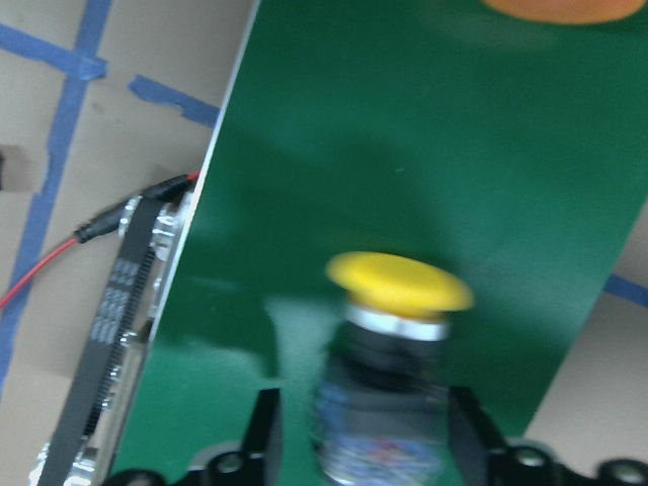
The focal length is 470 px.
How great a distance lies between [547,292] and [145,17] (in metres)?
0.20

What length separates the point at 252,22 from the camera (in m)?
0.14

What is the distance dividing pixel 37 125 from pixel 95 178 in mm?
33

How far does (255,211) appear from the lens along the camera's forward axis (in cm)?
15.8

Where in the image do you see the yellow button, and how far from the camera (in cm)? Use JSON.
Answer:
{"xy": [397, 288], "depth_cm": 15.6}

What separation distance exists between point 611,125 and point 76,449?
0.23 m

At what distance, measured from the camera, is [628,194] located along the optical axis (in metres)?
0.17

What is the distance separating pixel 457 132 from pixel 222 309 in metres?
0.10

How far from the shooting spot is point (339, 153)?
0.511ft

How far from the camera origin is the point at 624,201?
0.17 m

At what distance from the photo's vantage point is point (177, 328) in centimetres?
16.5

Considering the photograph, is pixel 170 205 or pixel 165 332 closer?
pixel 165 332

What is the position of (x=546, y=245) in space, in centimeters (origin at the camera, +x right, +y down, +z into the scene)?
(7.9, 0.0, 16.9)

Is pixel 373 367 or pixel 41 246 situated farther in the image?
pixel 41 246

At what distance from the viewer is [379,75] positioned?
0.496 feet

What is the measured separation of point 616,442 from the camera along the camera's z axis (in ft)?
0.93

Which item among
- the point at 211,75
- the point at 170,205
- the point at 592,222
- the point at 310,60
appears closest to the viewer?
the point at 310,60

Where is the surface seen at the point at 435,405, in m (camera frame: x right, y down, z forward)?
(0.037, 0.055, 0.160)
